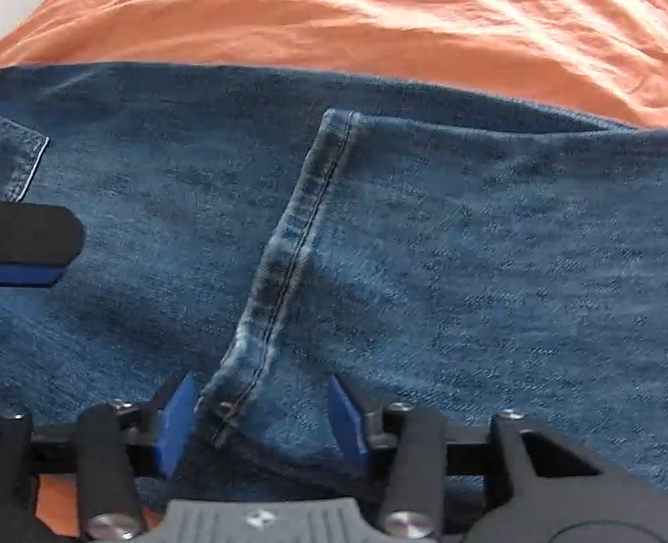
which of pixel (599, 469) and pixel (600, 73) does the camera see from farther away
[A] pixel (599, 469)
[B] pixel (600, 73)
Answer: [B]
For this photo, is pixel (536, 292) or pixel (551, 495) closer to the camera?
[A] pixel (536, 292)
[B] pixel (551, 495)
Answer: [B]
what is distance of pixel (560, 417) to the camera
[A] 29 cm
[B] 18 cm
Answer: [B]
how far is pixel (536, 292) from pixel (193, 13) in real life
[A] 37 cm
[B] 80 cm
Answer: [A]
